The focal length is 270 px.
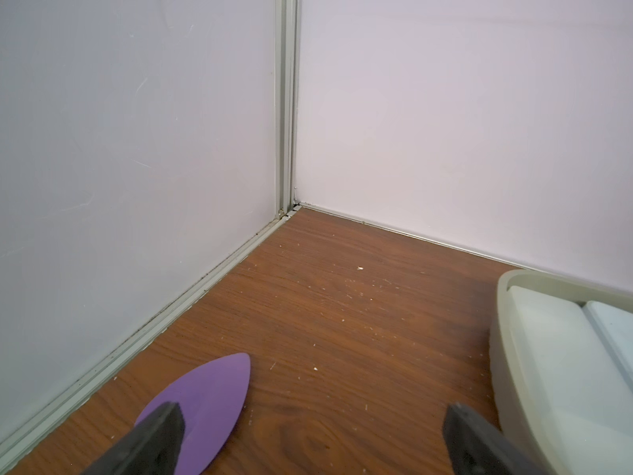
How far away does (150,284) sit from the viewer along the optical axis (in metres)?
0.316

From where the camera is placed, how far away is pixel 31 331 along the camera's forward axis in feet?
0.722

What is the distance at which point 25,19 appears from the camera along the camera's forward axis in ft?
0.615

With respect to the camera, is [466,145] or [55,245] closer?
[55,245]

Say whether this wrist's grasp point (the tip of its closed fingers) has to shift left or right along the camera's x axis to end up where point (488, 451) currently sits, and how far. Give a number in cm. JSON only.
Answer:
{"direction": "right", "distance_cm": 4.6}

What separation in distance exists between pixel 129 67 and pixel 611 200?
25.48 inches

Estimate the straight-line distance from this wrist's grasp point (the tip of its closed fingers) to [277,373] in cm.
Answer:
17.4

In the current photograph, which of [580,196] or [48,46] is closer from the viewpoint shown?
[48,46]

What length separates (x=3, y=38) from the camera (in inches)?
7.08

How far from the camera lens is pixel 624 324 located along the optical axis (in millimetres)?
294

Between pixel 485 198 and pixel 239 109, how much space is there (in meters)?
0.434

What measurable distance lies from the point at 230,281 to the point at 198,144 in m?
0.172

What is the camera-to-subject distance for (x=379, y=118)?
487mm

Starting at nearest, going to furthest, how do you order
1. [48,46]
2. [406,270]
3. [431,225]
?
[48,46] → [406,270] → [431,225]

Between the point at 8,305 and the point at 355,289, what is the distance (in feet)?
1.094

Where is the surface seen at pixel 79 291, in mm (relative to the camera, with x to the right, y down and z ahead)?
(-228, 49, 249)

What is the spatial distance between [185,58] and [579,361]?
50.3 cm

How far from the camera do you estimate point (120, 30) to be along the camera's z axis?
0.789ft

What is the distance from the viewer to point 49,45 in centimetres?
20.1

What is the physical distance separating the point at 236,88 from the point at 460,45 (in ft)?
1.082

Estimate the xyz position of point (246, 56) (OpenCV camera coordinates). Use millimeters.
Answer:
(-102, -242, 394)

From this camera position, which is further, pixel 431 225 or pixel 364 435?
pixel 431 225

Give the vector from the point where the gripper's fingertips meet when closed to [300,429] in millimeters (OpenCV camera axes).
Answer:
(-12, 93, 119)

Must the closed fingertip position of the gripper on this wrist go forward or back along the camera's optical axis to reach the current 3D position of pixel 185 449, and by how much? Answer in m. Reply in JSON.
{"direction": "forward", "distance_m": 0.095}

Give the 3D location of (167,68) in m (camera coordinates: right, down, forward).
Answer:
(-0.158, -0.168, 0.289)

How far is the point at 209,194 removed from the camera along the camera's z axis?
1.242 feet

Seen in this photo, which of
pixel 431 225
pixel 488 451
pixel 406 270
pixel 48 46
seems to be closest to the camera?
pixel 488 451
